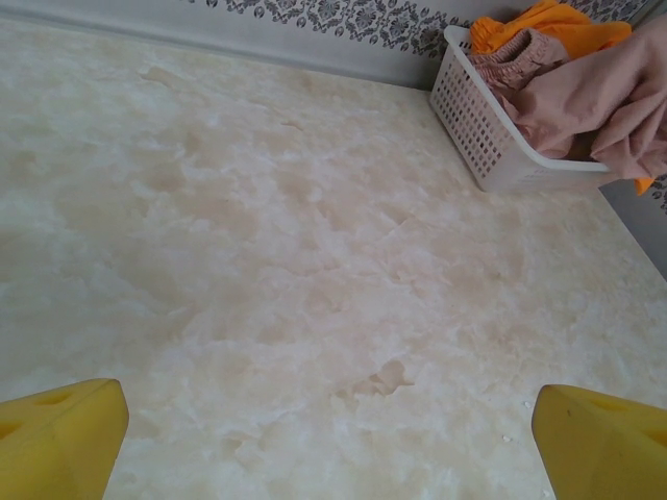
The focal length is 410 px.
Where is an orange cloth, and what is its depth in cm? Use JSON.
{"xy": [557, 20], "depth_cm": 55.6}
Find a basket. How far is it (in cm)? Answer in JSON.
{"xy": [503, 161], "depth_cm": 52.1}
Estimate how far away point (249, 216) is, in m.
0.397
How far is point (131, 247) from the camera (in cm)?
33.3
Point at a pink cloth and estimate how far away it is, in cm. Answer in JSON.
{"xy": [610, 91], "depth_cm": 48.6}
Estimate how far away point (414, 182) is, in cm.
53.0
